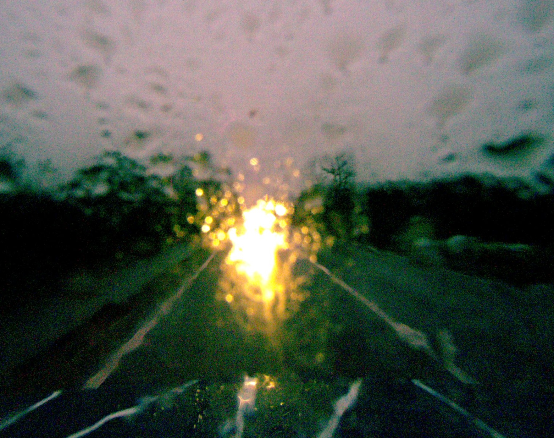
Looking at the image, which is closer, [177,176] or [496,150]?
[496,150]

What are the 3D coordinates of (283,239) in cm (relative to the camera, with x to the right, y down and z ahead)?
(25, 130, 2003)

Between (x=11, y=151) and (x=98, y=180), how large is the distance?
19.2 m

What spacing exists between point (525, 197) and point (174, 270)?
4448 centimetres

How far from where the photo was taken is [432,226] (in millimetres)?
33578

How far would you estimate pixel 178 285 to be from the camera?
8.05 metres

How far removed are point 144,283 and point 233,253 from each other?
520cm

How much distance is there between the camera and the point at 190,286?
765 cm

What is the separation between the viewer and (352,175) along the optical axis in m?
35.3

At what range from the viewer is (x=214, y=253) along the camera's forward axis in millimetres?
13819

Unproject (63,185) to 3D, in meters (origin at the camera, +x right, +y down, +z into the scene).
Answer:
(-48.15, -7.31, 68.50)

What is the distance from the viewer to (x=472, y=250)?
22.3 metres

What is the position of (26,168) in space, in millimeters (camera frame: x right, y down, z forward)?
(-52076, -10402, 62487)

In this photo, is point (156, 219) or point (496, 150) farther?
point (156, 219)

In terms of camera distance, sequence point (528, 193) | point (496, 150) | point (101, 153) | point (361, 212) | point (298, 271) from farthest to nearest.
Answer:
point (101, 153) > point (528, 193) > point (361, 212) > point (298, 271) > point (496, 150)

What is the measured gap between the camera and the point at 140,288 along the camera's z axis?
8110 millimetres

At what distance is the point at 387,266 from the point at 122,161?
61.3 m

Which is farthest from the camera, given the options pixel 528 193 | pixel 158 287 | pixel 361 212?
pixel 528 193

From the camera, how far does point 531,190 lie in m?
41.1

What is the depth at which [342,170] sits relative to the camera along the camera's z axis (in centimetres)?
3994

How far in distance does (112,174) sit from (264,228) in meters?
50.8

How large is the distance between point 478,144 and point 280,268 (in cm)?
786
